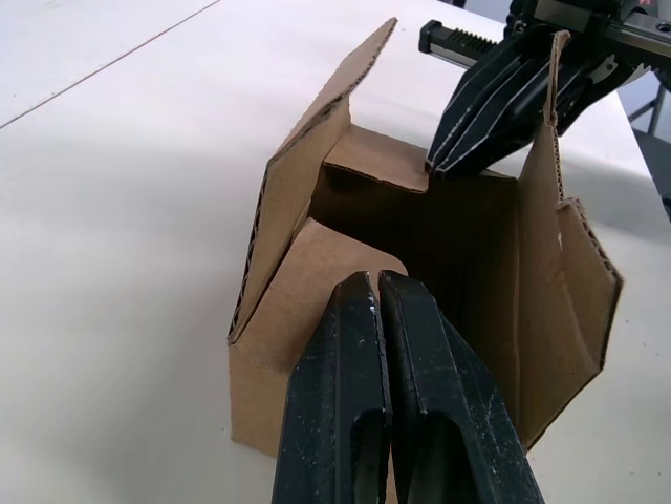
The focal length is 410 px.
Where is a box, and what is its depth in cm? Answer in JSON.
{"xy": [509, 296], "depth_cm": 10.8}
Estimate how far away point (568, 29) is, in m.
0.148
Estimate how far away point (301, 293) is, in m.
0.096
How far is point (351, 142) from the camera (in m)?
0.134
